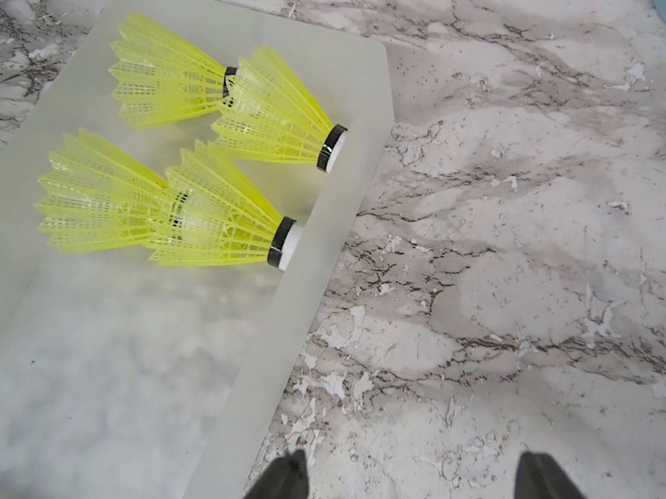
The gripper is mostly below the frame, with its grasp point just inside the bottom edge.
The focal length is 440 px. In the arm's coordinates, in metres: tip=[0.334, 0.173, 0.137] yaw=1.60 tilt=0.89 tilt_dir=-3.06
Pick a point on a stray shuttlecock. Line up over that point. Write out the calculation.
Stray shuttlecock: pixel (219, 225)
Spot straight below the gripper: (416, 464)
Gap right in the picture ≈ -0.093 m
Gap up in the picture ≈ 0.098 m
Picture right, in the arm's axes = (cos(yaw), sin(yaw)) = (cos(1.60), sin(1.60)) = (-0.029, 1.000)
Picture up, in the arm's axes = (-sin(yaw), cos(yaw)) = (-1.000, -0.029)
Move = gap right × picture right + gap up × picture up = -0.093 × (-0.029, 1.000) + 0.098 × (-1.000, -0.029) = (-0.095, -0.096) m
New position = tip + move = (0.334, 0.173) + (-0.095, -0.096) = (0.239, 0.077) m
Length of the move = √((-0.095)² + (-0.096)²) = 0.135 m
Lined up already (within 0.02 m)? 0.135 ≥ 0.02, so no
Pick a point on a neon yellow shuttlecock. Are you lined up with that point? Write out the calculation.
Neon yellow shuttlecock: pixel (170, 83)
Spot straight below the gripper: (416, 464)
Gap right in the picture ≈ -0.136 m
Gap up in the picture ≈ 0.181 m
Picture right, in the arm's axes = (cos(yaw), sin(yaw)) = (cos(1.60), sin(1.60)) = (-0.029, 1.000)
Picture up, in the arm's axes = (-sin(yaw), cos(yaw)) = (-1.000, -0.029)
Move = gap right × picture right + gap up × picture up = -0.136 × (-0.029, 1.000) + 0.181 × (-1.000, -0.029) = (-0.177, -0.141) m
New position = tip + move = (0.334, 0.173) + (-0.177, -0.141) = (0.157, 0.032) m
Length of the move = √((-0.177)² + (-0.141)²) = 0.226 m
Lined up (within 0.02 m)? 0.226 ≥ 0.02, so no
